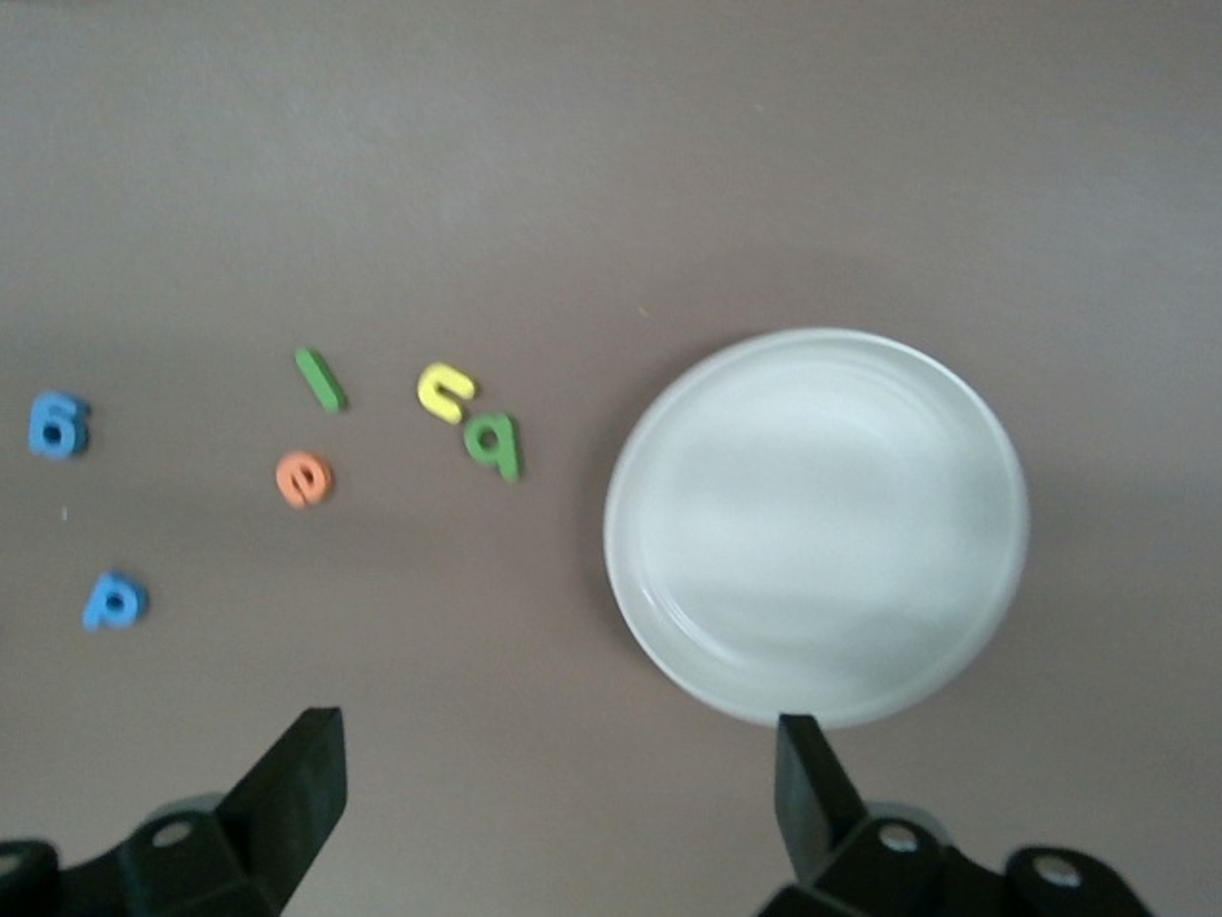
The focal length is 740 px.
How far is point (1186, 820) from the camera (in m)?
0.406
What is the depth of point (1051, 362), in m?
0.354
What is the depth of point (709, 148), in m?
0.339
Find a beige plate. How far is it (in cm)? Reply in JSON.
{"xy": [816, 528], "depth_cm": 37.4}
